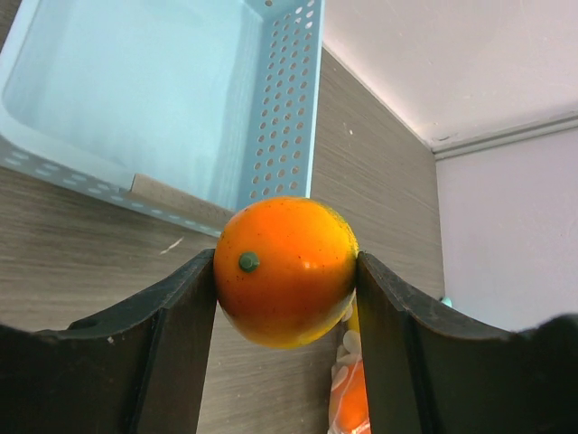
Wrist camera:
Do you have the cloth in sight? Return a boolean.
false
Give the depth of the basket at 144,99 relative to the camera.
Approximately 28.3 cm.
